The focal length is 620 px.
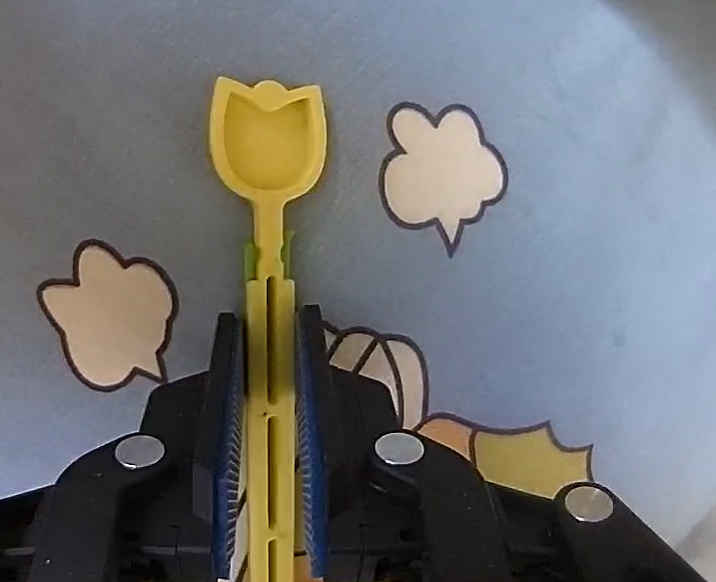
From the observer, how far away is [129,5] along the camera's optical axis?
11.4 cm

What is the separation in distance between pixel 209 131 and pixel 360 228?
0.04 m

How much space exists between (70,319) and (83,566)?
0.236 feet

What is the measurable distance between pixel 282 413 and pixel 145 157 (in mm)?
60

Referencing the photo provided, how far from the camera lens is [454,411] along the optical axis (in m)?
0.14

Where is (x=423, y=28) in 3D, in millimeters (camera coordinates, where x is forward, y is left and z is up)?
(131, -16, 59)

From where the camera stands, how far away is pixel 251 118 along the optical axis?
121mm

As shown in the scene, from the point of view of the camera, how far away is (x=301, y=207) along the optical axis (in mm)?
129

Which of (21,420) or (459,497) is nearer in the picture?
(459,497)

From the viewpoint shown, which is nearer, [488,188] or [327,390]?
[327,390]

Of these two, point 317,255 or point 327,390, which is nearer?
point 327,390

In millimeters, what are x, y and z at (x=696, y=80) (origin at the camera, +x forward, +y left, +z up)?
(150, -99, 54)

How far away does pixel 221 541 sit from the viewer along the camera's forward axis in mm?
75

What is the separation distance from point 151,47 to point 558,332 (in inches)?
4.54

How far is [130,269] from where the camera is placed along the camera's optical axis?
12.1 centimetres

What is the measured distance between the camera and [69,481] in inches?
2.82

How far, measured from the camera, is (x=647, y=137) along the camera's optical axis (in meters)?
0.15

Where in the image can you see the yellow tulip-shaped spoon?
(269, 162)
